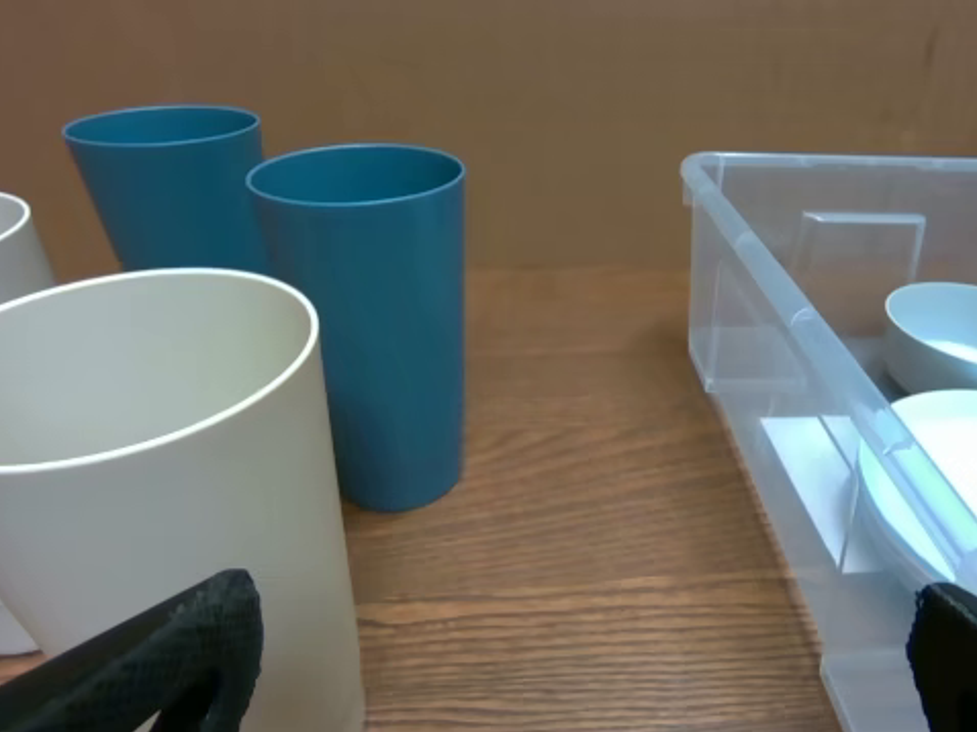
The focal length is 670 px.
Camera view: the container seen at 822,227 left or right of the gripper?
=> right
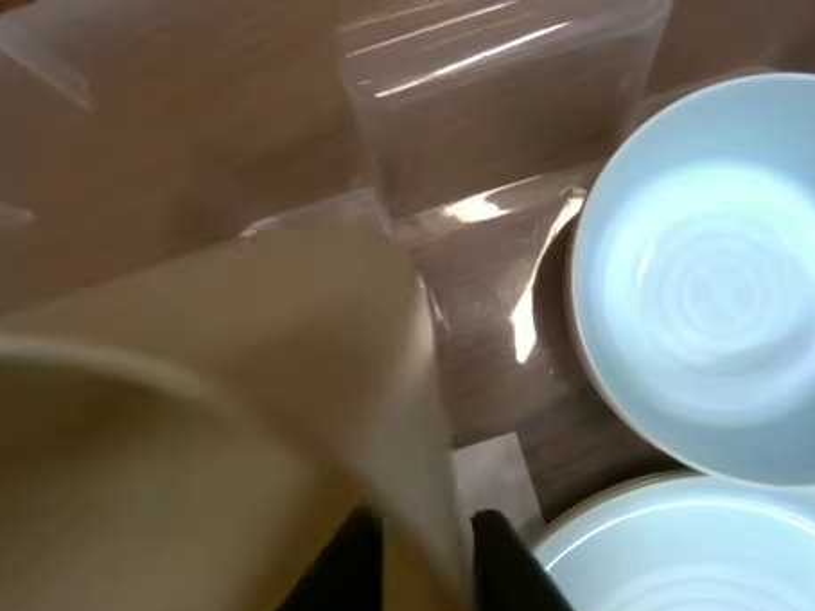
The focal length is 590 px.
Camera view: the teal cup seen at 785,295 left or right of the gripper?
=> right
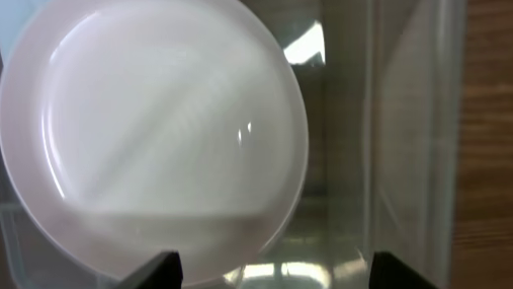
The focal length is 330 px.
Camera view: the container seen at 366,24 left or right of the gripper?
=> right
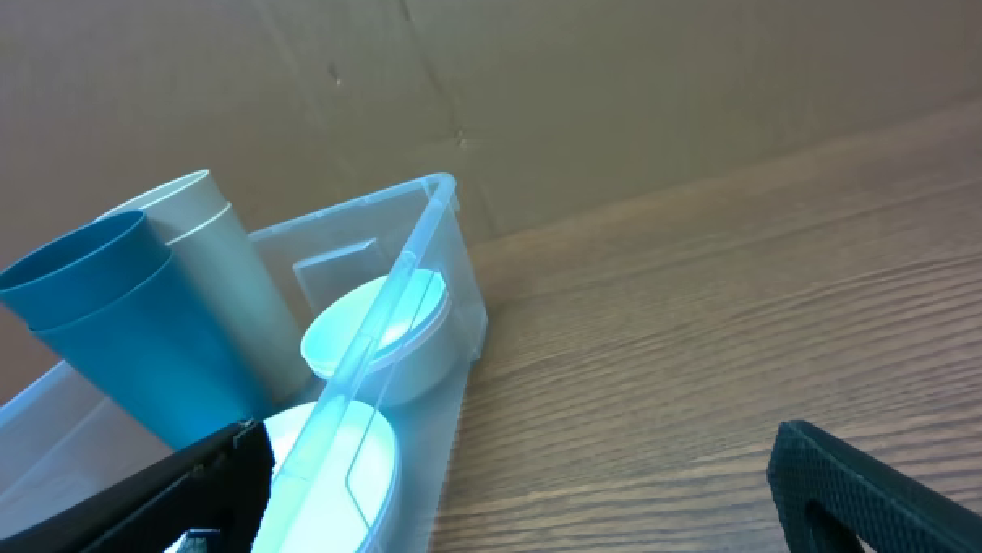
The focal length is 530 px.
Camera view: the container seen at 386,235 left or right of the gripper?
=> left
